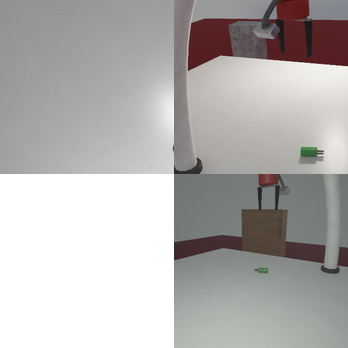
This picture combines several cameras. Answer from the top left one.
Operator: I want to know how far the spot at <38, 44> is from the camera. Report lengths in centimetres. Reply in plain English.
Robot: The distance between the lens and the spot at <38, 44> is 41.4 centimetres.
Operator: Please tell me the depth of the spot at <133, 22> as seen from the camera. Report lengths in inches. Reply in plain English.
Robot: Relative to the camera, the spot at <133, 22> sits at a depth of 15.4 inches.
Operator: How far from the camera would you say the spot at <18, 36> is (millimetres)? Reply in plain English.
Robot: The spot at <18, 36> appears at a camera distance of 408 millimetres.
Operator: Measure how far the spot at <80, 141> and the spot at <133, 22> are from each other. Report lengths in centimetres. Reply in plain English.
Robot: The vector from the spot at <80, 141> to the spot at <133, 22> has a length of 25.5 centimetres.
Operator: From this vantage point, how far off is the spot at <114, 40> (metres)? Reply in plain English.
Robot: From where the picture was taken, the spot at <114, 40> is about 0.408 metres away.
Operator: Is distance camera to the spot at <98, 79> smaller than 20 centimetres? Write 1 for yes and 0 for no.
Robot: 0
